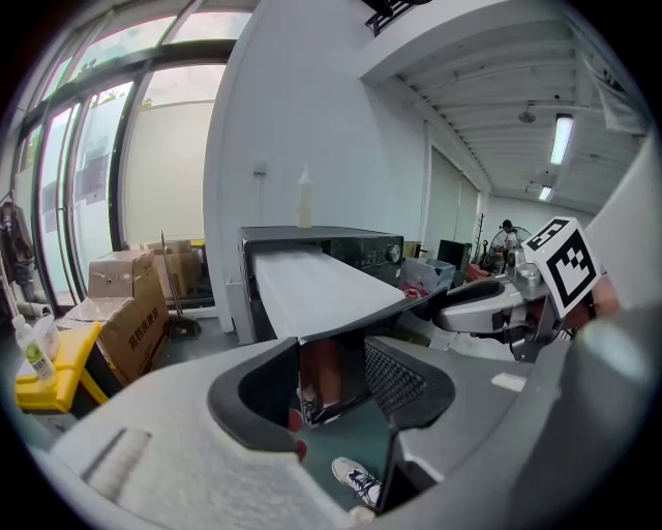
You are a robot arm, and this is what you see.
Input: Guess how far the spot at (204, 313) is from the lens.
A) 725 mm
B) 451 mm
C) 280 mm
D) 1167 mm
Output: D)
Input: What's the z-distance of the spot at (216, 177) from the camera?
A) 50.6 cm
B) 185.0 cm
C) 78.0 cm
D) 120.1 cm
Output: C)
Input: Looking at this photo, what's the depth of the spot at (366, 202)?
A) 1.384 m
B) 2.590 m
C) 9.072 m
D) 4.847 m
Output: A)
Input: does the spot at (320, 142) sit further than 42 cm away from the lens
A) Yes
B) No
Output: A)
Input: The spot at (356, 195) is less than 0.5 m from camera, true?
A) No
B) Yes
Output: A)
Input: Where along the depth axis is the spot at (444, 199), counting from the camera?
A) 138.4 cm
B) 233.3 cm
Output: B)
